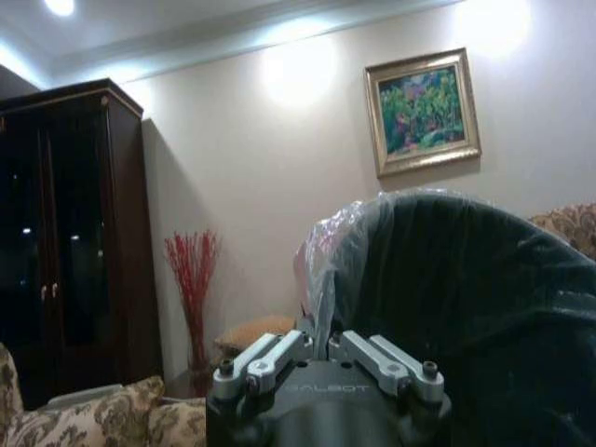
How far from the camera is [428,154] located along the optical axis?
227.3 centimetres

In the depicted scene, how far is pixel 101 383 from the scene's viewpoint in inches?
72.07

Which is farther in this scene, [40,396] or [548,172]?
[548,172]

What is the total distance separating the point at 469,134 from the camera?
225.4 cm

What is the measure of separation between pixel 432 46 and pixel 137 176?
2.363 metres

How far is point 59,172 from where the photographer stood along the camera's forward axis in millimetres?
1957

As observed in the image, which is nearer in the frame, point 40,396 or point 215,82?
point 40,396

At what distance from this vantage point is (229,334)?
1831 millimetres

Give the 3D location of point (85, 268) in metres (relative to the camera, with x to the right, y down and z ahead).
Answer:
(-1.382, 0.208, 1.901)

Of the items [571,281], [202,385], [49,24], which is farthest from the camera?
[49,24]

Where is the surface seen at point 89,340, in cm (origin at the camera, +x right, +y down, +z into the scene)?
(-132.5, 53.9, 186.1)

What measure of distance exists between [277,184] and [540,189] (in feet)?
6.389

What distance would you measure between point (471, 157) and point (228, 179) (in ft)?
6.050

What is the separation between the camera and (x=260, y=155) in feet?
7.637

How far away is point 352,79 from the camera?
2.334m

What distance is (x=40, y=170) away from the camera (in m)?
1.954

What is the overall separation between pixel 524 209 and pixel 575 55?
3.295 feet

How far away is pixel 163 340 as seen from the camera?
2.251 meters

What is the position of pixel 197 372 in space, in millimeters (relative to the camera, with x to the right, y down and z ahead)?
(-691, 728, 1984)

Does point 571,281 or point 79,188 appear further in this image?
point 79,188

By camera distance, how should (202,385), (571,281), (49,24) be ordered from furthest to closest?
(49,24)
(202,385)
(571,281)

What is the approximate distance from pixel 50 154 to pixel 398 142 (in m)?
2.405
